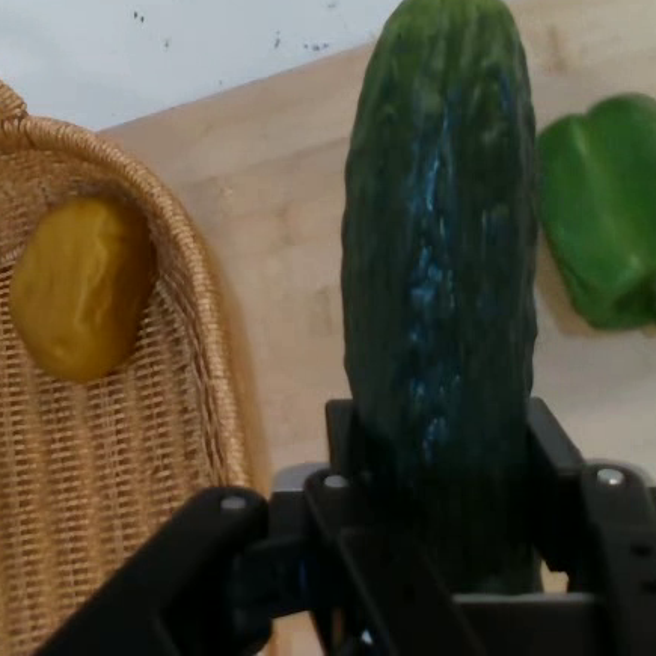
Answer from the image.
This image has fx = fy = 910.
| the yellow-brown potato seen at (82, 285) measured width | 0.064 m |
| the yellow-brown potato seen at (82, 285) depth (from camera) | 0.429 m |
